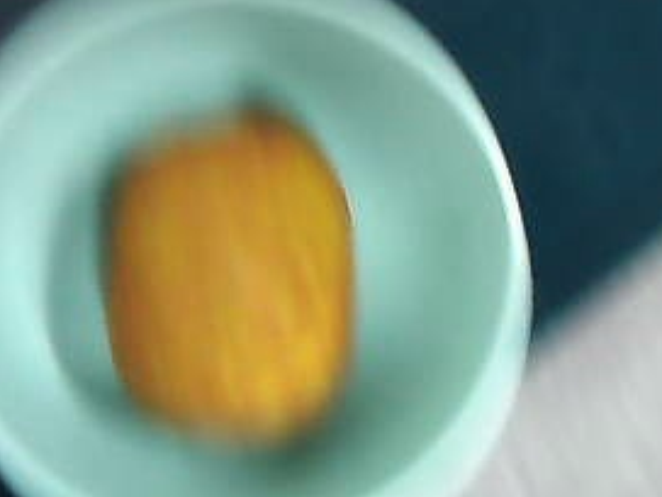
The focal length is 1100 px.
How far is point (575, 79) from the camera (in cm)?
29.5
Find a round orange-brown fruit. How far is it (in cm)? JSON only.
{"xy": [229, 235], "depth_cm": 24.0}
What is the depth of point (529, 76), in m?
0.295
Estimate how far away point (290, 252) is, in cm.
24.2
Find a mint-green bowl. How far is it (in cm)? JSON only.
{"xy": [191, 32], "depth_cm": 24.7}
